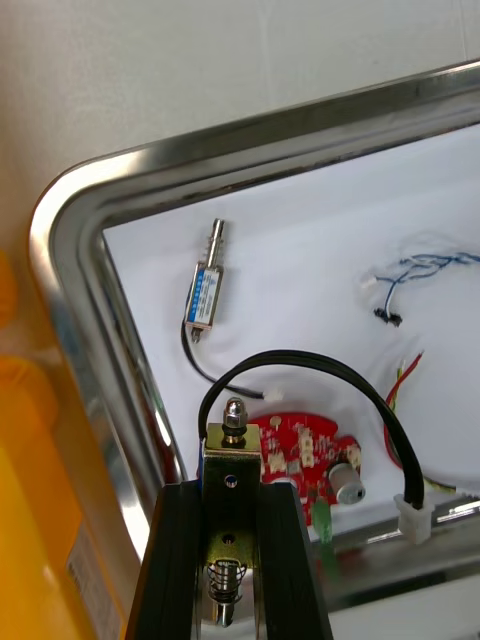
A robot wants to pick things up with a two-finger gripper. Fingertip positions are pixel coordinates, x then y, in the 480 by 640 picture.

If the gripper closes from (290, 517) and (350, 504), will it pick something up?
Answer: No

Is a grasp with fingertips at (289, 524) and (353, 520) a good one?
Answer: Yes

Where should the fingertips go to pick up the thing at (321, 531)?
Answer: [[297, 525], [345, 520]]

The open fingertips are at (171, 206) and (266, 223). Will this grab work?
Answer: No

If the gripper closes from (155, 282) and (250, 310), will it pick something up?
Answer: Yes

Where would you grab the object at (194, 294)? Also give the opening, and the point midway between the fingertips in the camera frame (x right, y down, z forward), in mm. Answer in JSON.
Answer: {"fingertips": [[174, 263], [243, 280]], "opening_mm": 36, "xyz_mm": [-11, -19, 197]}

